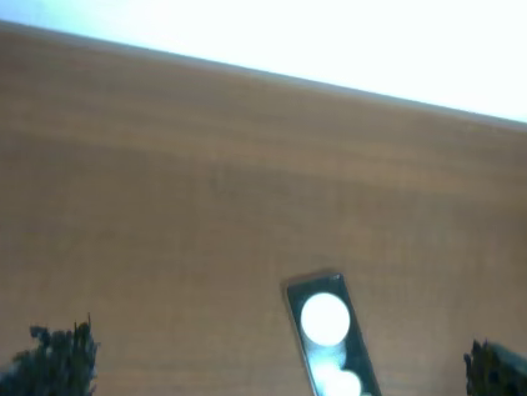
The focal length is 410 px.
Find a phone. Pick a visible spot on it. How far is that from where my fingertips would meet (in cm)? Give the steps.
Where the fingertips would meet: pixel (285, 361), depth ≈ 9.5 cm
Phone: pixel (334, 355), depth ≈ 44.1 cm
Forward = object depth - fingertip depth = 44.1 - 9.5 = 34.6 cm
Right of the fingertips ≈ 4.9 cm
Down from the fingertips ≈ 11.5 cm
Straight-line distance = √(forward² + right² + down²) = √(34.6² + 4.9² + 11.5²) = 36.8 cm
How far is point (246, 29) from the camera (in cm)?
49.4
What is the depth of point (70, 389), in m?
0.086
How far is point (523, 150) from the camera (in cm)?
61.9
